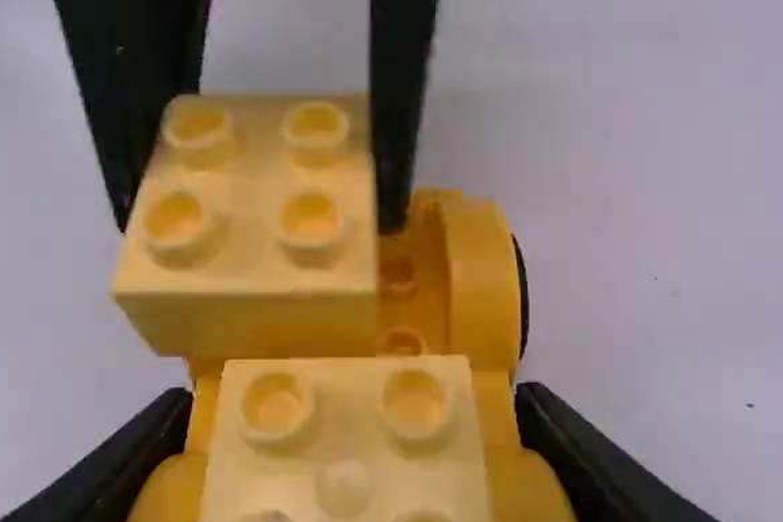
the yellow block at <250, 260> L/R of the fingertips: Left.
wrist image vertical delta from the gripper's centerline to the yellow block at <250, 260>: 0.040 m up.
